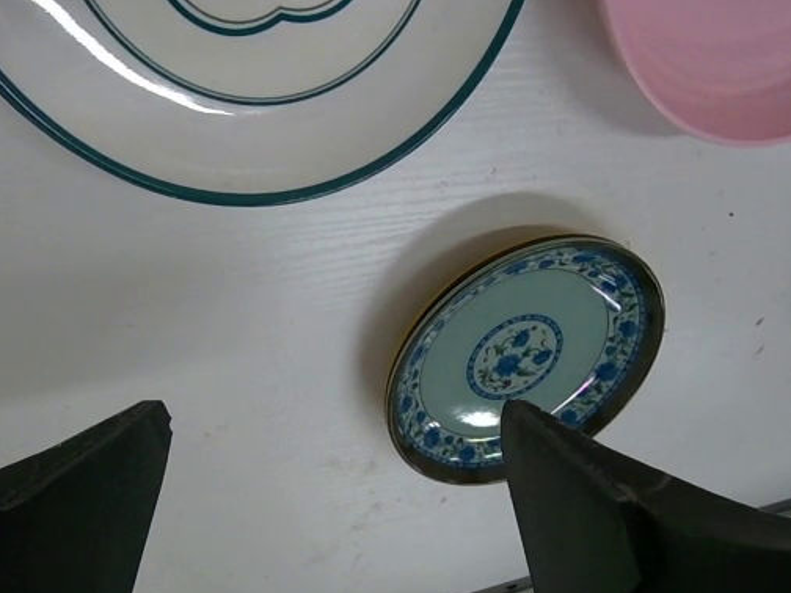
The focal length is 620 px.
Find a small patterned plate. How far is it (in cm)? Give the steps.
Pixel: (554, 325)
Edge pixels: (388, 423), (657, 288)
Span in pixels = sqrt((657 - 388)^2 + (423 - 288)^2) = 301 px
Actual span ≈ 14.5 cm
Depth = focal length * actual span / span in pixels = 620 * 14.5 / 301 = 29.9 cm
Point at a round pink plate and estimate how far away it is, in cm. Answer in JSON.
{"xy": [738, 46], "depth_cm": 25.6}
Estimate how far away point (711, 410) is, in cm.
40.9
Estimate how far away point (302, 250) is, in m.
0.254
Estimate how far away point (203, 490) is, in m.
0.316
